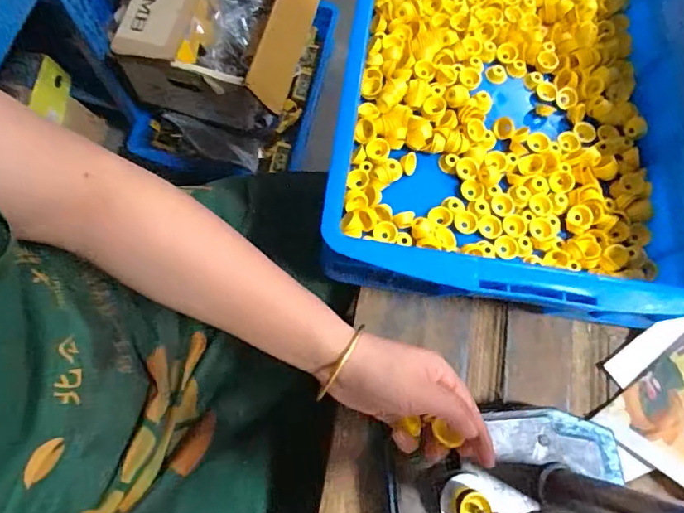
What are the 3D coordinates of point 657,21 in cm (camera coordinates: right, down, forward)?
(35.8, -26.6, 54.5)

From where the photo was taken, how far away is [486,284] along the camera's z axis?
1.295ft

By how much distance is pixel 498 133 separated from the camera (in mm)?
541

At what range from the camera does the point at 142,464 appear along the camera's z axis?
1.285 feet

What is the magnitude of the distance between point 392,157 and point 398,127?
0.108 ft

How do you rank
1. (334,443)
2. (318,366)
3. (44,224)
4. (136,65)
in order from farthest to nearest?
(136,65)
(334,443)
(318,366)
(44,224)

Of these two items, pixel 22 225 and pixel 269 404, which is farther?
pixel 269 404

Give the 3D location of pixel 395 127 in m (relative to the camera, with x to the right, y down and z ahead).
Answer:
(0.056, -0.137, 0.517)

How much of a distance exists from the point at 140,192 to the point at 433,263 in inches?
8.72

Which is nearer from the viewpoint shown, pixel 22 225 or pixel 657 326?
pixel 22 225

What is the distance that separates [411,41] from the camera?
0.556 metres

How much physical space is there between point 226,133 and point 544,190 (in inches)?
26.54

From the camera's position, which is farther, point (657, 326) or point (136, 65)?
point (136, 65)

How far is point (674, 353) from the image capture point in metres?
0.487

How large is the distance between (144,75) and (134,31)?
3.07 inches

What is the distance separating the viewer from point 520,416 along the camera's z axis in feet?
1.446

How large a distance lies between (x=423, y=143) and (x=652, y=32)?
0.302m

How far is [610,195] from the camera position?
0.525 m

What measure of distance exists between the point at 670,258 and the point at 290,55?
2.303ft

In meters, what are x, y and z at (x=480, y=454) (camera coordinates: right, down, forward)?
(0.100, 0.141, 0.373)

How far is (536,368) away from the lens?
0.500 meters

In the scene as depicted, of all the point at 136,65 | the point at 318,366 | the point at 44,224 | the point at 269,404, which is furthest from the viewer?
the point at 136,65

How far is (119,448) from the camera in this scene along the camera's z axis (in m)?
0.383
